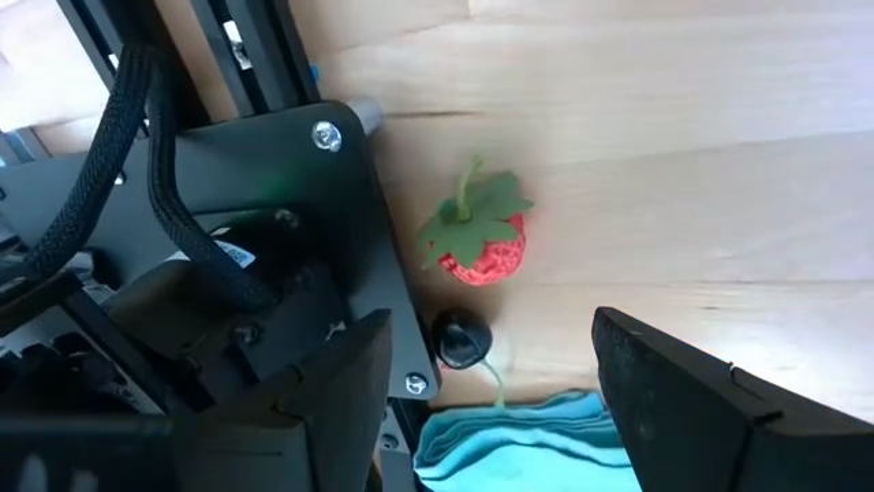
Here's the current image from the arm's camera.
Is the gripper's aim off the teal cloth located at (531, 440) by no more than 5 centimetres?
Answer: No.
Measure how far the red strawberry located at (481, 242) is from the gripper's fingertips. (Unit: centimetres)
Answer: Something like 4.6 centimetres.
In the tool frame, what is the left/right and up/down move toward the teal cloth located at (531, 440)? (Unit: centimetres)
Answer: Aligning the claw with the teal cloth located at (531, 440) in the end effector's frame takes 3.1 centimetres to the right and 9.5 centimetres down.
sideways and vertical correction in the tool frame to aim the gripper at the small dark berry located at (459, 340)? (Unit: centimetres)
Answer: Move 0.3 centimetres to the left and 4.2 centimetres down.
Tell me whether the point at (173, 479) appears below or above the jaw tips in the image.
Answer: The point at (173, 479) appears below the jaw tips in the image.
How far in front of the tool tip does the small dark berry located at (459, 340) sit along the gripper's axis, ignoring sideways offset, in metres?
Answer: Something like 0.061 metres.
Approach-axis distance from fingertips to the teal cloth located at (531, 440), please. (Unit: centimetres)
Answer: 6.3 centimetres more.
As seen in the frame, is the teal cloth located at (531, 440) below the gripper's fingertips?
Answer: Yes.
